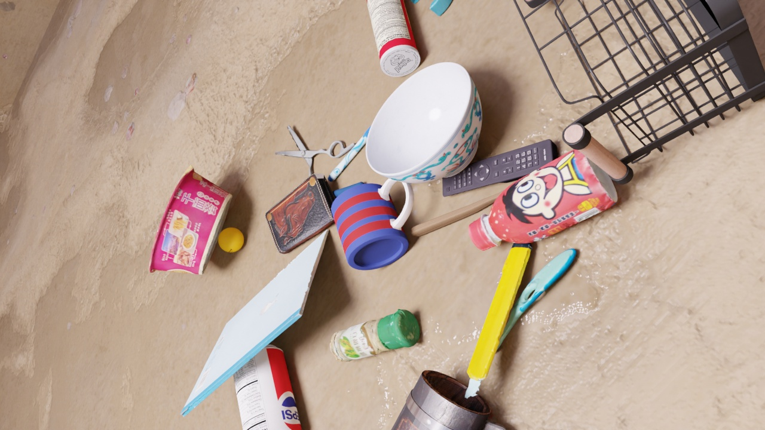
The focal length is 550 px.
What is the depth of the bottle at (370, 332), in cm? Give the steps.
Edge pixels: (330, 346), (419, 324)
Physical size ~ 10.7 cm
Size in pixels = sqrt((419 - 330)**2 + (346 - 324)**2) = 92 px
Distance = focal length * physical size / size in pixels = 550 * 10.7 / 92 = 64.0 cm
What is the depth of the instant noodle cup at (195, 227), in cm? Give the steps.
Edge pixels: (192, 167), (150, 272)
Physical size ~ 18.0 cm
Size in pixels = sqrt((192 - 150)**2 + (272 - 167)**2) = 113 px
Distance = focal length * physical size / size in pixels = 550 * 18.0 / 113 = 87.6 cm
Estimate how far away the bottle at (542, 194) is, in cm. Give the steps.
Edge pixels: (472, 242), (605, 172)
Physical size ~ 14.3 cm
Size in pixels = sqrt((605 - 472)**2 + (242 - 172)**2) = 150 px
Distance = focal length * physical size / size in pixels = 550 * 14.3 / 150 = 52.4 cm
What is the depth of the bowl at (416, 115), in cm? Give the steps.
Edge pixels: (426, 67), (425, 182)
Physical size ~ 12.8 cm
Size in pixels = sqrt((426 - 425)**2 + (182 - 67)**2) = 115 px
Distance = focal length * physical size / size in pixels = 550 * 12.8 / 115 = 61.2 cm
